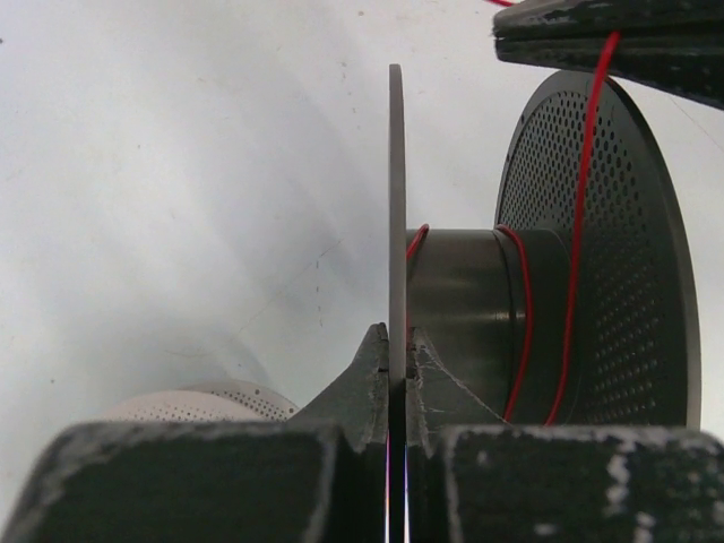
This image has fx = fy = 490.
Operator: How far from the camera would you say pixel (178, 49) is? Answer in a sentence.
Robot: The camera is 43 cm from pixel (178, 49).
Operator: From the camera's viewpoint, is pixel (699, 216) closer in than pixel (3, 131)?
Robot: Yes.
Operator: I want to know how far pixel (35, 364) is from the camera. Answer in a sentence.
Robot: That's 41 cm.
Operator: Give me the range from the camera to pixel (172, 277). Tell me briefly.
Robot: Maybe 40 cm.
Operator: distance from camera to pixel (270, 249)? Answer in a sentence.
Robot: I'd say 40 cm.
